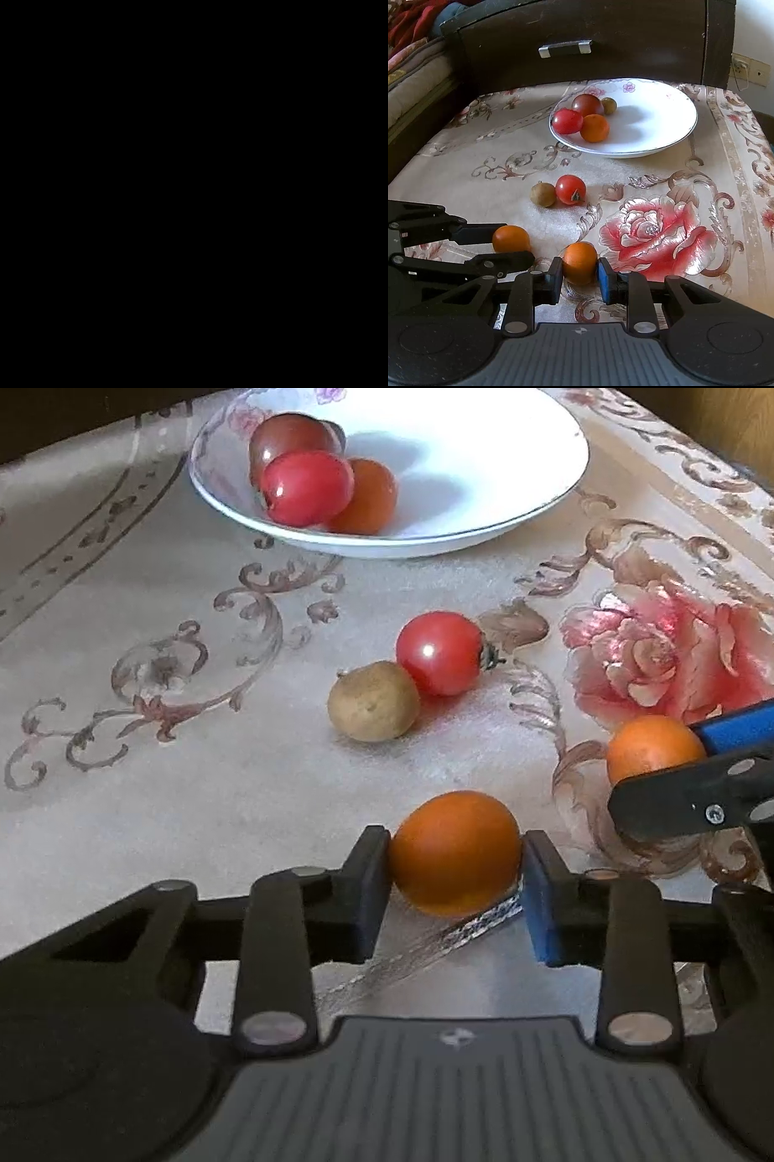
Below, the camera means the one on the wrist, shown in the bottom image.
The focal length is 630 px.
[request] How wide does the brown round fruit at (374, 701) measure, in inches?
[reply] Close to 1.1 in.
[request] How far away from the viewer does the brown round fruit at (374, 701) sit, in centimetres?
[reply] Looks like 18.7 cm.
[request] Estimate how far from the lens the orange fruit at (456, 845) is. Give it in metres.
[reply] I'd estimate 0.142 m.
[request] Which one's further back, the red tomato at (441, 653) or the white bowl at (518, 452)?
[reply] The white bowl is farther.
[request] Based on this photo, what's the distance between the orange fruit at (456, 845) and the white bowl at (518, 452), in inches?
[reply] I get 8.8 in.
